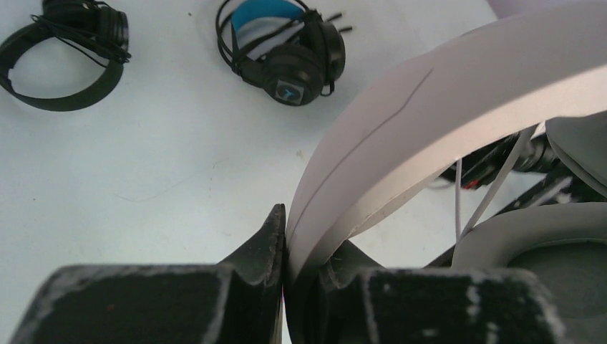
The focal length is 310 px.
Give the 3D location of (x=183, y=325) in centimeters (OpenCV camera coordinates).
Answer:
(-1.2, 1.5, 3.0)

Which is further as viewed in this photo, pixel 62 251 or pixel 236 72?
pixel 236 72

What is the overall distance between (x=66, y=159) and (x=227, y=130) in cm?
22.1

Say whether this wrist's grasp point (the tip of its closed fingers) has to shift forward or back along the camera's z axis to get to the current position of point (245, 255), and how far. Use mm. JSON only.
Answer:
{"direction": "back", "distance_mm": 65}

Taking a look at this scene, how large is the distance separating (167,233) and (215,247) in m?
0.070

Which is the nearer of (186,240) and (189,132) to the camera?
(186,240)

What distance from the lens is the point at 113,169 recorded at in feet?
1.416

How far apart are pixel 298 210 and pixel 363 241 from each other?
1.424ft

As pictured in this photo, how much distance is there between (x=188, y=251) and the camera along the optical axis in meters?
0.433

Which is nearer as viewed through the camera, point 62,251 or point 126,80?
point 62,251

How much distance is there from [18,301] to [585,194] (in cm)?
67.7

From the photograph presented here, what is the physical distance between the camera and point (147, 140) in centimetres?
45.3

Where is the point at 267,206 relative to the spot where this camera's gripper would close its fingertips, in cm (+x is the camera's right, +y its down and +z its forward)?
(-5.7, 3.4, 32.8)

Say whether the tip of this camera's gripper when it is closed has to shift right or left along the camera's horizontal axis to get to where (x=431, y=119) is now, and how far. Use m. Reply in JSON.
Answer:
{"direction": "right", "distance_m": 0.030}

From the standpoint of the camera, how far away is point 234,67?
0.479m

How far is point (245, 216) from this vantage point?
465mm

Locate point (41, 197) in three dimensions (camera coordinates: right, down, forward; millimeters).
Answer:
(-348, 33, 402)

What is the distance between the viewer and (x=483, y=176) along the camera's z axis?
33.3 cm

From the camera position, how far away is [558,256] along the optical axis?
0.496ft

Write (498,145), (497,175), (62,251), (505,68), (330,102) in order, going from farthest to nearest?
1. (330,102)
2. (62,251)
3. (497,175)
4. (498,145)
5. (505,68)

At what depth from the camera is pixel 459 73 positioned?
6.8cm

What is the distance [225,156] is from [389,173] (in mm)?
435

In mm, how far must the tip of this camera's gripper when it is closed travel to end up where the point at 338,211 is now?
75

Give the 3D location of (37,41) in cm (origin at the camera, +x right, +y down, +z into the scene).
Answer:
(-38.8, -18.9, 44.1)

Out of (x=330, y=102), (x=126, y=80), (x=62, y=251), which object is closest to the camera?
(x=62, y=251)

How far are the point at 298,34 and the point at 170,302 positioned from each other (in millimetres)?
527

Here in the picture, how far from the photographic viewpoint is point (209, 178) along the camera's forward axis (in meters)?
0.464
